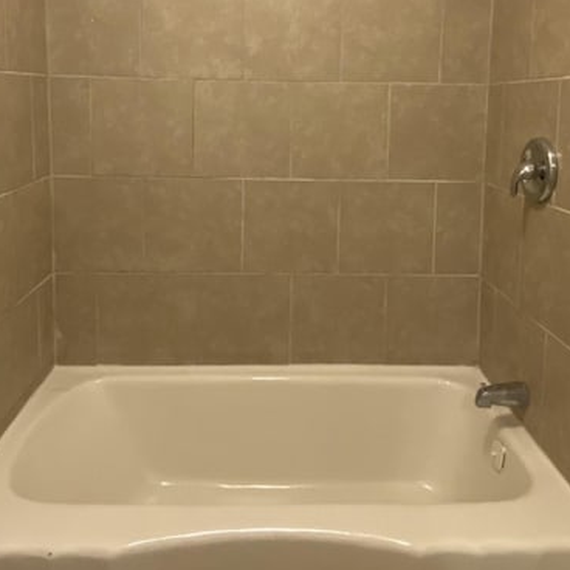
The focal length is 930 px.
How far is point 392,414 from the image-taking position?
9.15 feet

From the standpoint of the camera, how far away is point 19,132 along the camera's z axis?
2.42 m

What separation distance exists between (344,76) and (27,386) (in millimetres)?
1263

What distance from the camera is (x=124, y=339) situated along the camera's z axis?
2.86 meters

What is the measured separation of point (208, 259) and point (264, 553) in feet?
3.81

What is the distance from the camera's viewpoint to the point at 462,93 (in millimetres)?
2761

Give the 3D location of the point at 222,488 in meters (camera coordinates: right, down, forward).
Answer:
(-0.19, 0.61, 2.77)

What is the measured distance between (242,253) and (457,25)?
914 millimetres

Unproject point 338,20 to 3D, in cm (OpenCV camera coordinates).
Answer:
(15, -76, 271)

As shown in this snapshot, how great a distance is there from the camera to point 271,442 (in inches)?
110

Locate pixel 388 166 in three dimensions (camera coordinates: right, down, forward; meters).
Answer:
(0.31, -0.35, 2.79)

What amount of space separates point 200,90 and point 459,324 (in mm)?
1057

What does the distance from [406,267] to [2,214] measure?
1.21 metres

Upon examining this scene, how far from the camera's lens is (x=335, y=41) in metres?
2.71

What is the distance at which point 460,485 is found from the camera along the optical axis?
2.61m

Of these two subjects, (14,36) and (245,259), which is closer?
(14,36)

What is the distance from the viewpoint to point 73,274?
282 cm

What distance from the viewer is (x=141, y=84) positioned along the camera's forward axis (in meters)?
2.71

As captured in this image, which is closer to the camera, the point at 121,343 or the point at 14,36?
the point at 14,36

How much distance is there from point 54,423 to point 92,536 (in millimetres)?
739
